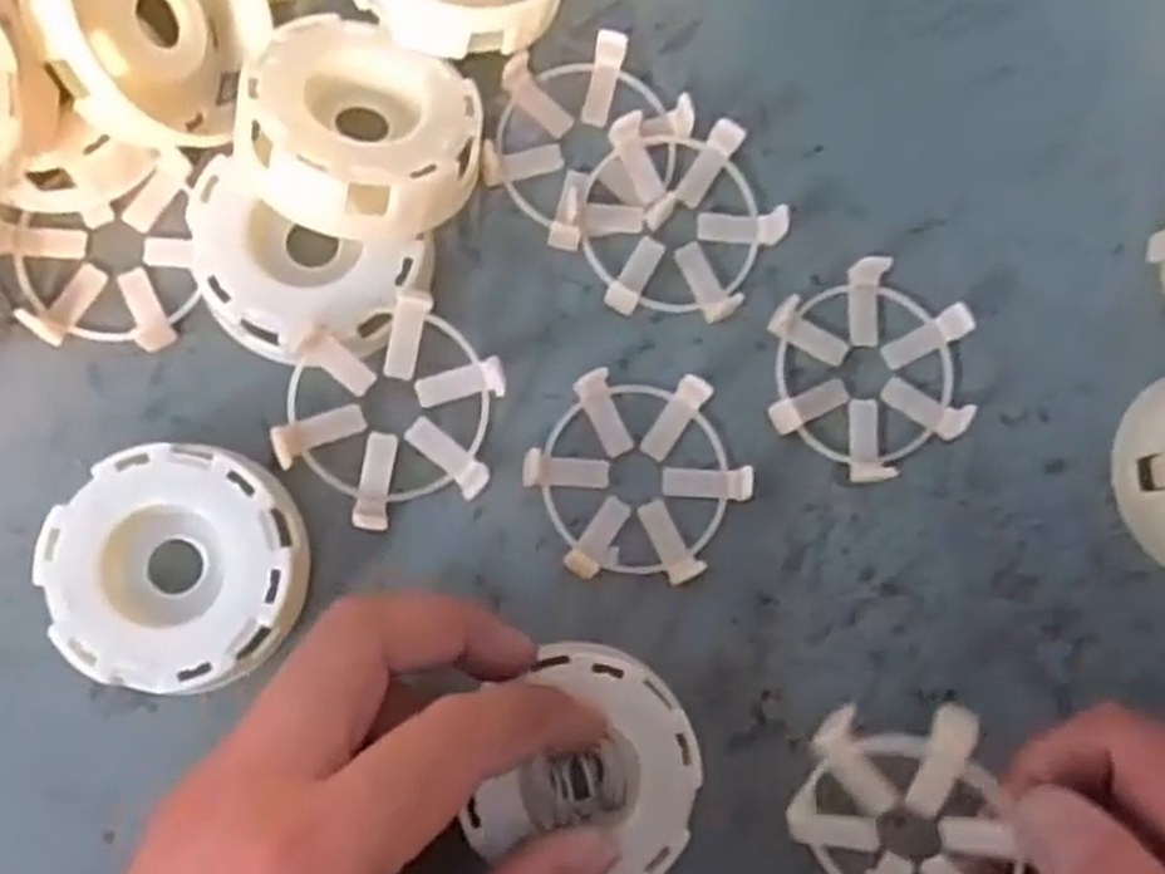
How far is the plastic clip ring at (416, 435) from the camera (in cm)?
28.0
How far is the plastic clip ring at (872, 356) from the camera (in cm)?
30.0
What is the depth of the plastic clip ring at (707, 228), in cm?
30.2
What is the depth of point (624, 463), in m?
0.28
